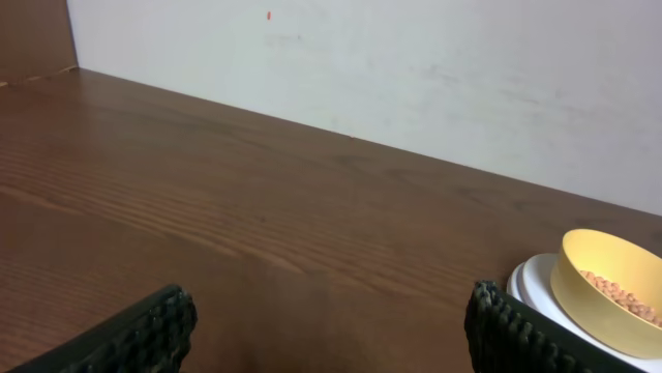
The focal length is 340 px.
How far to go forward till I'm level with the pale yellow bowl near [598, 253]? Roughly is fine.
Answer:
About 20 centimeters
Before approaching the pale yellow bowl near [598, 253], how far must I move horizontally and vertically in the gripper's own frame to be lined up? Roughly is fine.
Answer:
Right: 27 centimeters, down: 13 centimeters
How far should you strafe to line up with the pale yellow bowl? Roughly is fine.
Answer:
Right: 27 centimeters
